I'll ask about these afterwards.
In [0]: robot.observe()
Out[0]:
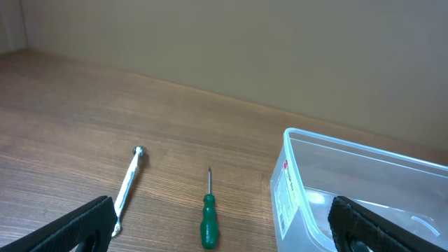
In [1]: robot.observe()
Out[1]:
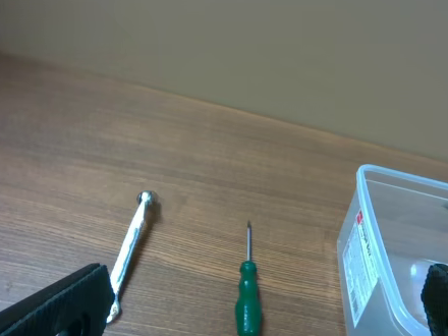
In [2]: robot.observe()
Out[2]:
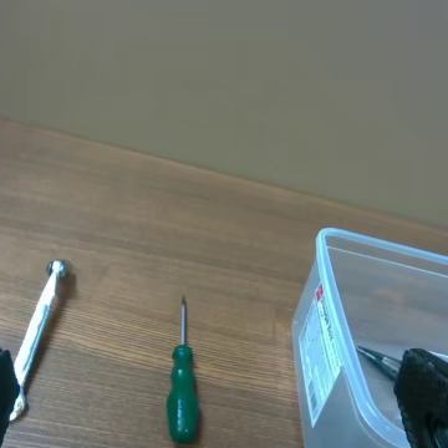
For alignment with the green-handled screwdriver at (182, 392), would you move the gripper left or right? left
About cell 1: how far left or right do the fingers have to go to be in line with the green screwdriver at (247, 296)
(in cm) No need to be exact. left: 2
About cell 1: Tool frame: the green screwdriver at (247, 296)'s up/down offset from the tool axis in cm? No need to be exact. down: 14
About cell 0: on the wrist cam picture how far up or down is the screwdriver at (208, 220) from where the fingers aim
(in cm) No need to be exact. down: 14
